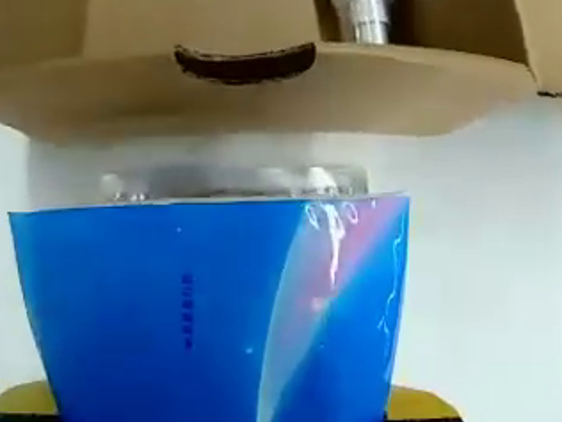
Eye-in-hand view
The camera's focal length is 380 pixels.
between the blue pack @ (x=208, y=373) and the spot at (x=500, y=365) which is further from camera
the spot at (x=500, y=365)
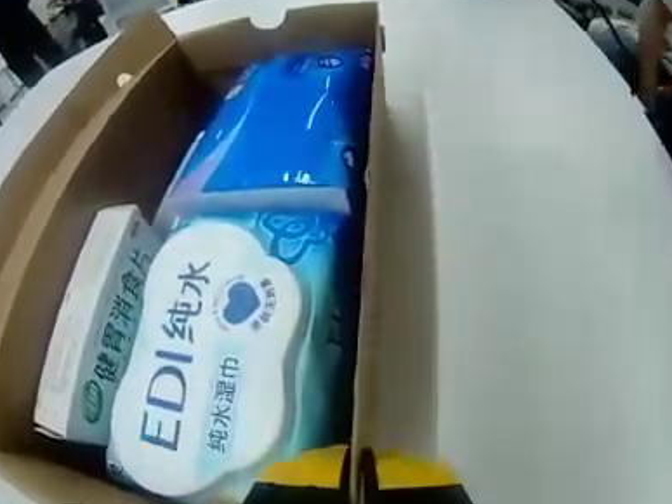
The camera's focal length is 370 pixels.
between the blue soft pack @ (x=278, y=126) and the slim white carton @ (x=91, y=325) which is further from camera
the blue soft pack
